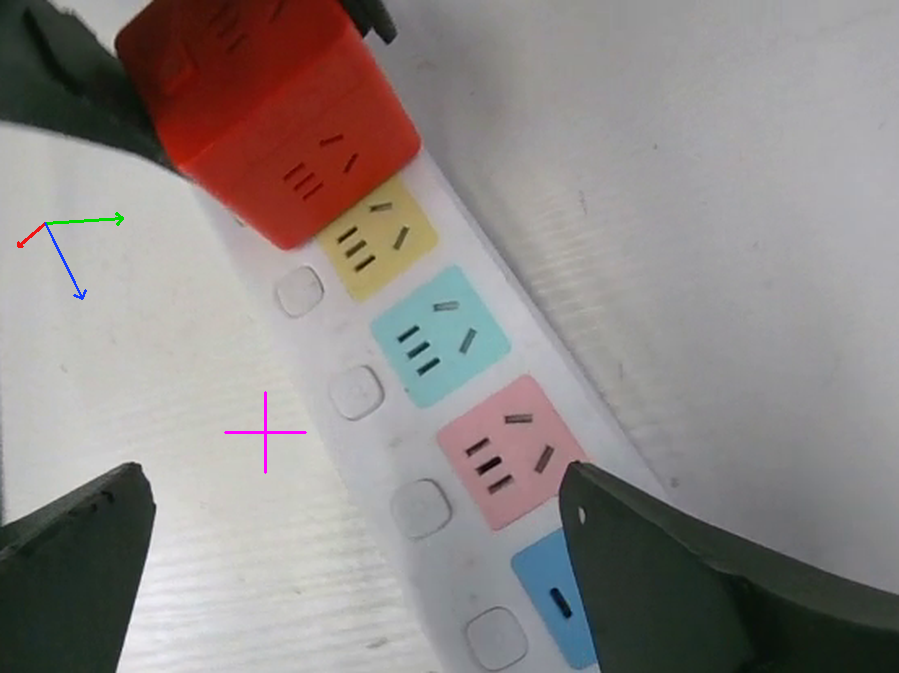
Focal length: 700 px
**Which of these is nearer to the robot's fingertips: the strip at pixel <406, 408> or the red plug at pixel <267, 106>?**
strip

